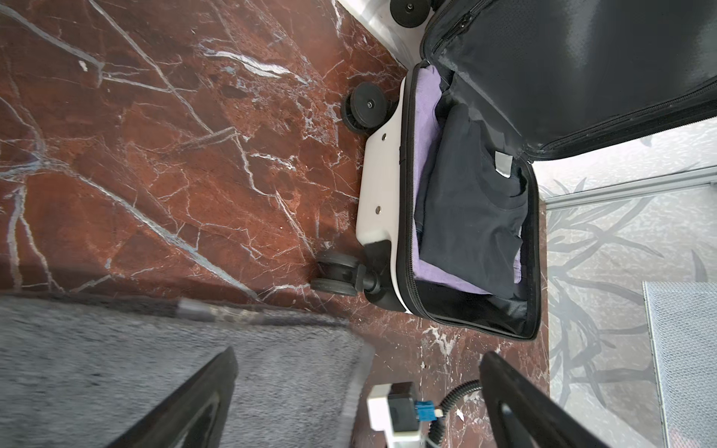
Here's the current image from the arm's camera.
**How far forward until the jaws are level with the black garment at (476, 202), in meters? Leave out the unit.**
0.308

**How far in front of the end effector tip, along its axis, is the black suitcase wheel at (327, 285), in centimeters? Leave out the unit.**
15.8

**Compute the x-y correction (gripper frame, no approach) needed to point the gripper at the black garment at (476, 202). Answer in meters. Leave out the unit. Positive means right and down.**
(0.195, 0.065)

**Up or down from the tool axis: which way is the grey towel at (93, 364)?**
down

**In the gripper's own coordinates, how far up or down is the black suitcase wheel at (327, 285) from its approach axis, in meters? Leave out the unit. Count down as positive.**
0.093

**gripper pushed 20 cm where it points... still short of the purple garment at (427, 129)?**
yes

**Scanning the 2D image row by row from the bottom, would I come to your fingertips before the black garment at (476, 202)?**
yes

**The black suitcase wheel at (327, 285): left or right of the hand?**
left

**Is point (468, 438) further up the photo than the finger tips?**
no

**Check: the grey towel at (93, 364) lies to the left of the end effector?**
yes

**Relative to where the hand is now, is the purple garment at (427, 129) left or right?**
right

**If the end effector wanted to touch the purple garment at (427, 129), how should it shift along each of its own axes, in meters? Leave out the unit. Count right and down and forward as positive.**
(0.106, -0.037, 0.323)

